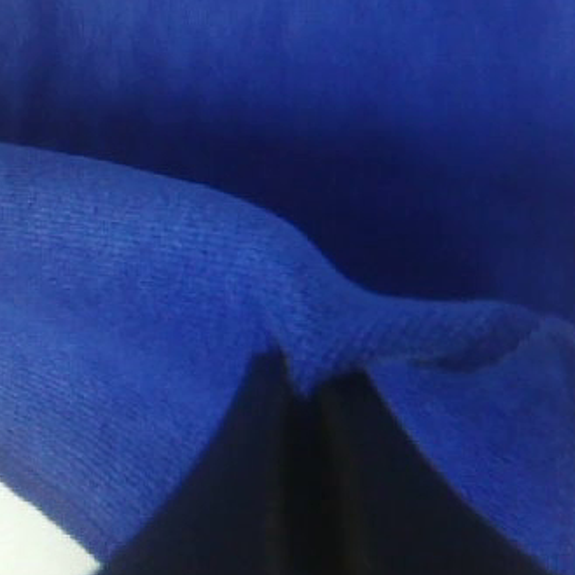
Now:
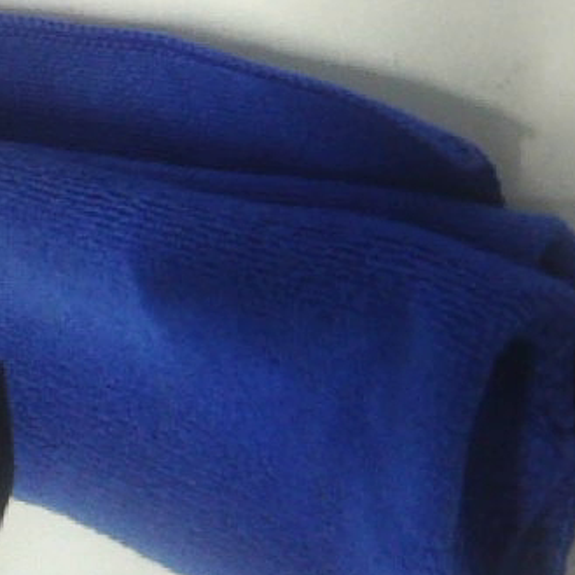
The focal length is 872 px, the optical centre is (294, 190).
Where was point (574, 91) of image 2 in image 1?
out of view
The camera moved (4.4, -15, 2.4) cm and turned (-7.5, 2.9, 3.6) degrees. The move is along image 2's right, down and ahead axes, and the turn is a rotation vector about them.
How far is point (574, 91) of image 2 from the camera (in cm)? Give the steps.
In image 1: out of view, so can't triangulate
Estimated depth ~ 14.4 cm
